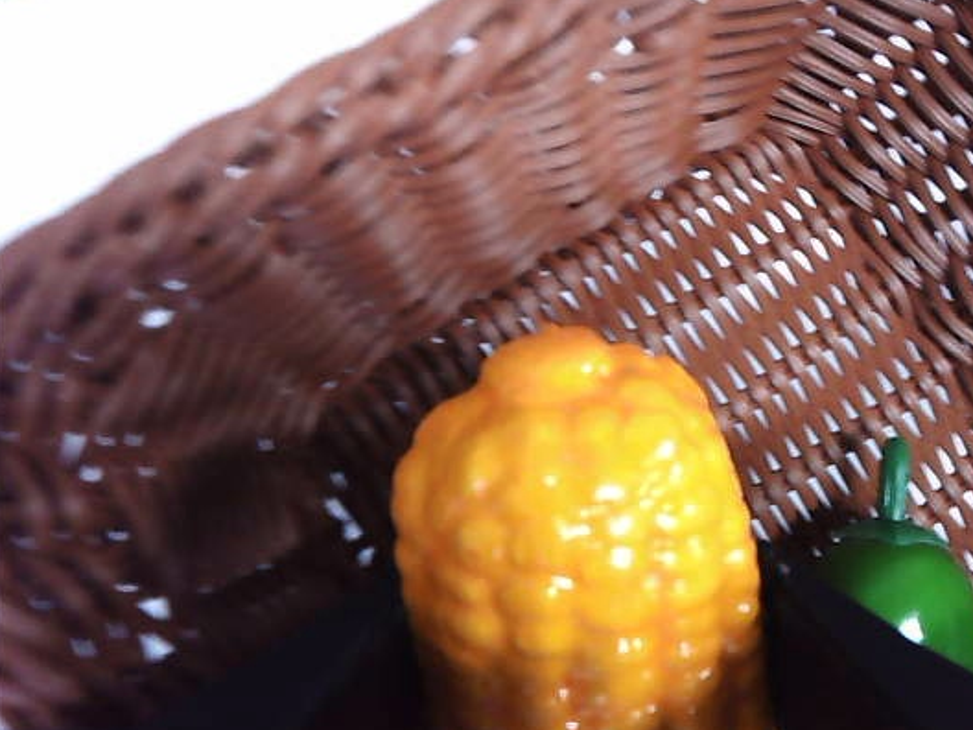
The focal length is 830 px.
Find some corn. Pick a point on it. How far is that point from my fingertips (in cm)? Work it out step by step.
Where the fingertips would meet: at (594, 572), depth ≈ 13.3 cm
Corn: at (581, 587), depth ≈ 9.8 cm
Ahead = object depth - fingertip depth = 9.8 - 13.3 = -3.5 cm
Right of the fingertips ≈ -0.2 cm
Down from the fingertips ≈ -0.5 cm
Total distance = √(ahead² + right² + down²) = √((-3.5)² + (-0.2)² + (-0.5)²) = 3.5 cm
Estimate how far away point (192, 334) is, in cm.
16.1
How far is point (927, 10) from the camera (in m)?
0.174
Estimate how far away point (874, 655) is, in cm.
9.3
